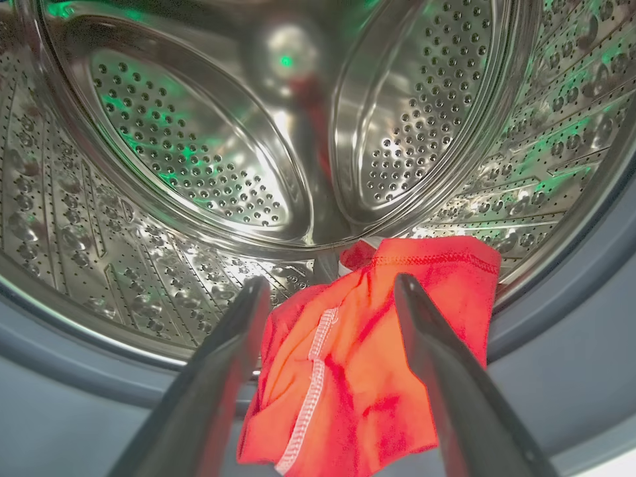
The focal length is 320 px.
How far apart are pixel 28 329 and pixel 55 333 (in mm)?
13

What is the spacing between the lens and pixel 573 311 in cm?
11.4

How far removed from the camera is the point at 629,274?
0.10 metres

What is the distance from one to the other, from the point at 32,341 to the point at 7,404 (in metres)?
0.04

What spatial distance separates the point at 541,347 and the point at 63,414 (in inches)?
8.69

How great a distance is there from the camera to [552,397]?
0.11 m

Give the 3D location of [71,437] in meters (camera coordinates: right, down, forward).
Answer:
(-0.116, 0.094, 0.146)

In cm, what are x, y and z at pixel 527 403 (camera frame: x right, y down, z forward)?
(8.3, 6.6, 11.8)

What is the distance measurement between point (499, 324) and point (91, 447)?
200 millimetres

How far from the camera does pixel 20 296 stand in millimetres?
181

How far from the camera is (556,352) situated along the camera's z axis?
0.12 meters

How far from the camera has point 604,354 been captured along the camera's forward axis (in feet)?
0.33

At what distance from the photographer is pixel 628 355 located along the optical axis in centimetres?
9.5

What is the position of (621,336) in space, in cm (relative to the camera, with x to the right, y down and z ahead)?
(10.1, 3.2, 9.7)

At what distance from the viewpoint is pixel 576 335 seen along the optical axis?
11.1 centimetres

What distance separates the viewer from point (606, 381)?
9.9 cm
